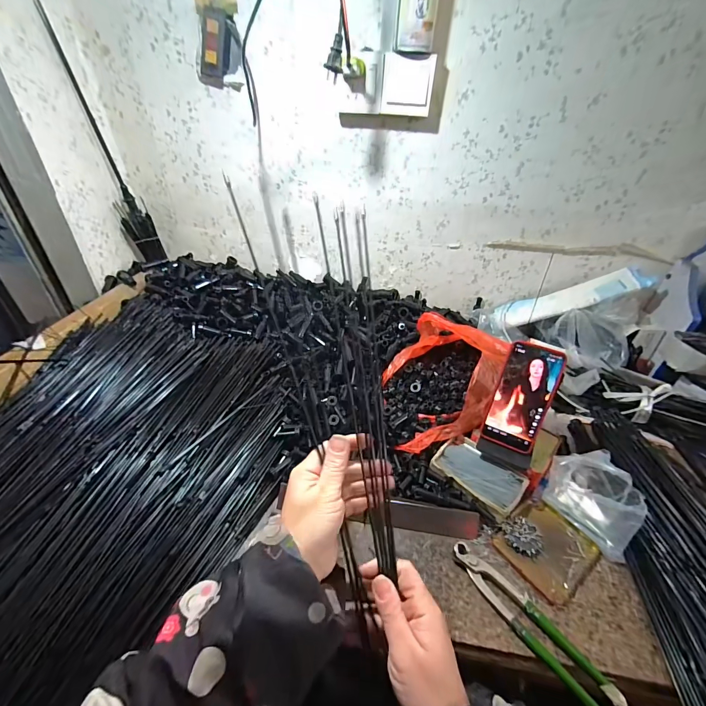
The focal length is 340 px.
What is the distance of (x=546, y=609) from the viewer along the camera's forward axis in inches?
16.61

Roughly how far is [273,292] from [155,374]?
0.351 meters

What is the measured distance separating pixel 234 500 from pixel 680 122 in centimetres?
99.9

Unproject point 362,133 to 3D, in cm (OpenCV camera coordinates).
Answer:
(2.0, -44.2, 69.2)

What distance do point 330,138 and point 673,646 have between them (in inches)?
36.68

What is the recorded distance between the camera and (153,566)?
1.394 feet

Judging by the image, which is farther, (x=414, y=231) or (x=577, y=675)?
(x=414, y=231)

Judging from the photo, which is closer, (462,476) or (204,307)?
(462,476)

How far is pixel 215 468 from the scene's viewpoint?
521mm

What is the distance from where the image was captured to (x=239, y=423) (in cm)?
58.7

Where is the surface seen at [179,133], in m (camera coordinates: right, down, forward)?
(-0.376, -0.475, 0.746)

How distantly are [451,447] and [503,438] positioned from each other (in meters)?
0.084

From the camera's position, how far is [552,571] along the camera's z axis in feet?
1.487

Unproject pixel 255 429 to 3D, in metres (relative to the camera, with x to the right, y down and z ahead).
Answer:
(-0.164, 0.129, 0.579)

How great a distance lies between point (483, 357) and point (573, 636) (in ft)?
1.296

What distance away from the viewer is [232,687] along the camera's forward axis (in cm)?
23.0

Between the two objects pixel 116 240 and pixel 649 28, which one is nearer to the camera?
pixel 649 28

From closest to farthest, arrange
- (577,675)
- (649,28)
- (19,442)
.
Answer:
(577,675)
(19,442)
(649,28)

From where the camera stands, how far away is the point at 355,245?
0.827 metres

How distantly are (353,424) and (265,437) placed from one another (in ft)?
0.489

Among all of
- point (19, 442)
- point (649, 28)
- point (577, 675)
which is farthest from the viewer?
point (649, 28)

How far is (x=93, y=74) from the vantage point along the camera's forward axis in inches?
27.54

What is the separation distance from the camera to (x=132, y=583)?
41.0cm
